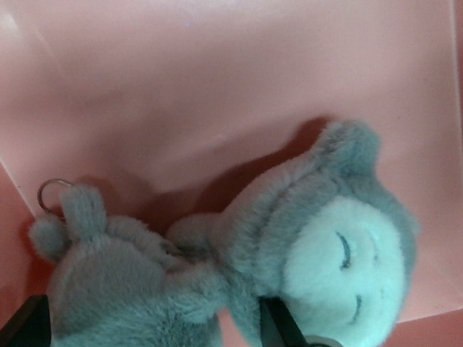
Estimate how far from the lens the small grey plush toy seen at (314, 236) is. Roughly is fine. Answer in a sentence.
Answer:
Relative to the camera, the small grey plush toy seen at (314, 236) sits at a depth of 0.14 m.
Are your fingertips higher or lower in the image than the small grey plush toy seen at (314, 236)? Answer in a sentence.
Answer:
In the image, the fingertips appear lower than the small grey plush toy seen at (314, 236).
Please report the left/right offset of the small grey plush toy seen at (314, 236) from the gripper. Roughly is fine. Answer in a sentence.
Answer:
The sideways correction needed to align the end effector with the small grey plush toy seen at (314, 236) is 0.06 m right.
